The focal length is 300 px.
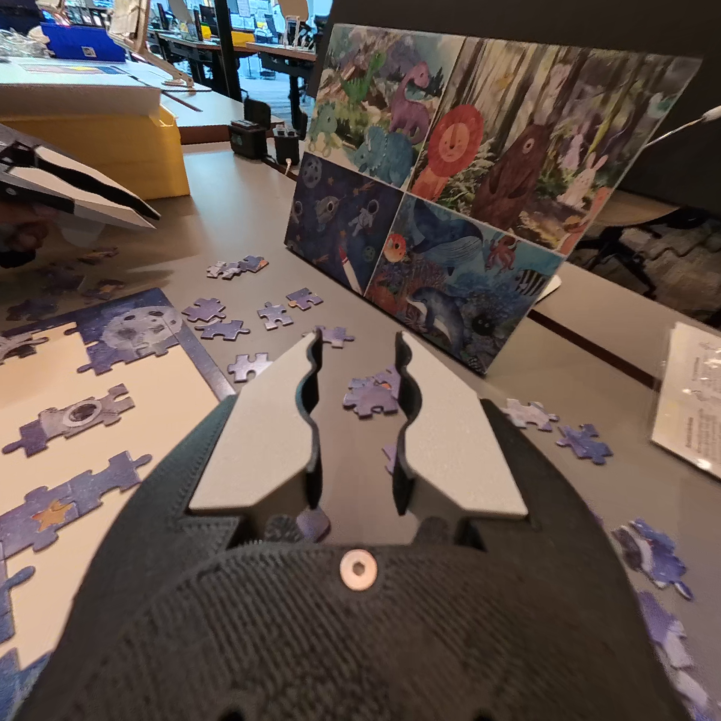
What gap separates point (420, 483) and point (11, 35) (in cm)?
222.1

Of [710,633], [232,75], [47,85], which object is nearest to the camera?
[710,633]

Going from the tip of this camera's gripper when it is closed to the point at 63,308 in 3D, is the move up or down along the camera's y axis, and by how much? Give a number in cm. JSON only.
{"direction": "up", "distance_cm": 3.5}

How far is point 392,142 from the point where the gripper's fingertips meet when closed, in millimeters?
233

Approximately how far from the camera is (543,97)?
0.21 m

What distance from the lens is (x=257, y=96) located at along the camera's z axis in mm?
4318

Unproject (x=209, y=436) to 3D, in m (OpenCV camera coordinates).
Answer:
(-0.039, 0.020, 0.079)

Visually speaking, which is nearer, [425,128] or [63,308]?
[425,128]

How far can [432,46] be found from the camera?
0.815ft

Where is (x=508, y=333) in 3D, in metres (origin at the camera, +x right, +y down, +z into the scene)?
(0.123, -0.023, 0.252)

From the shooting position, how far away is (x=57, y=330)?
26.9cm

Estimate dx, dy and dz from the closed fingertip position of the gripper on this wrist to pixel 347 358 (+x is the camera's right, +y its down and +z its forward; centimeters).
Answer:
(-1.2, 1.3, 12.4)

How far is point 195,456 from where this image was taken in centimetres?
7.3

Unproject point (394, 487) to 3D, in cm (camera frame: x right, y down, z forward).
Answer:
(2.1, 8.1, 19.2)

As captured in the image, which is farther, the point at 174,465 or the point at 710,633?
the point at 710,633

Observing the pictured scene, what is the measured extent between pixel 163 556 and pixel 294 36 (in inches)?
129.60

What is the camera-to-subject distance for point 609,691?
0.126ft

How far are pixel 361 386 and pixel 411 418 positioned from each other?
0.15m

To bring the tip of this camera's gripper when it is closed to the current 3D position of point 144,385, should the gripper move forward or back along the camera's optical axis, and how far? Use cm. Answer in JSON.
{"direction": "forward", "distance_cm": 8.5}

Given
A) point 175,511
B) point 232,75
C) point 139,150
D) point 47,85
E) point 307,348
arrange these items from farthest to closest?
point 232,75, point 139,150, point 47,85, point 307,348, point 175,511

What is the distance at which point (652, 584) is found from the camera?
17.5cm

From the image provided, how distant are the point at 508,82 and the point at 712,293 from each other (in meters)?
2.66

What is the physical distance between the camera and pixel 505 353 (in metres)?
0.30

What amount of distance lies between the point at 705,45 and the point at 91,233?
0.49 m

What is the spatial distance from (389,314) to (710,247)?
3.48 meters

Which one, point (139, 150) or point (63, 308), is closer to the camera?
point (63, 308)

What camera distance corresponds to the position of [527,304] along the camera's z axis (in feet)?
0.78
